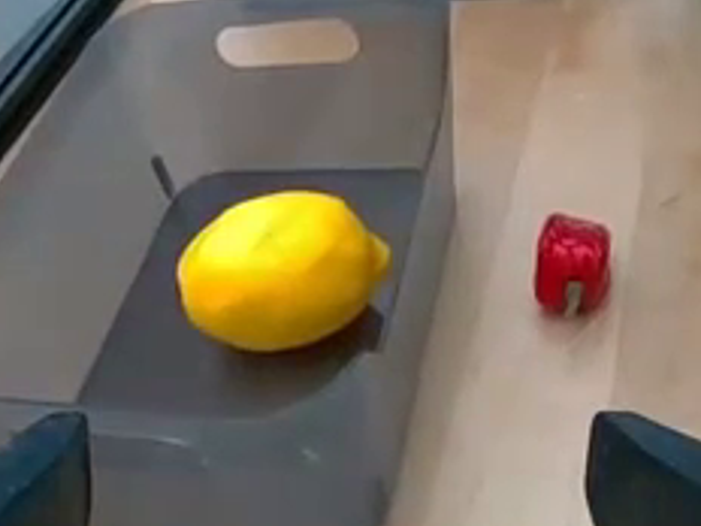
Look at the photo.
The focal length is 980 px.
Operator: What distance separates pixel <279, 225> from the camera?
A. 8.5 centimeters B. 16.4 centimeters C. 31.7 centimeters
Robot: C
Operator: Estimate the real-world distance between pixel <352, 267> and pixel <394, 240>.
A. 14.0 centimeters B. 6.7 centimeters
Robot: B
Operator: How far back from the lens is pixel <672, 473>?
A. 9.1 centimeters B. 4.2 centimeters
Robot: A
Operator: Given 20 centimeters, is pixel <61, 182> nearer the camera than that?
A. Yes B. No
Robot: B
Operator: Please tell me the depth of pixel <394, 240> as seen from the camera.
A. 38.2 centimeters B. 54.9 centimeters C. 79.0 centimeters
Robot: A
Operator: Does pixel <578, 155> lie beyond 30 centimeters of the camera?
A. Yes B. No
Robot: A
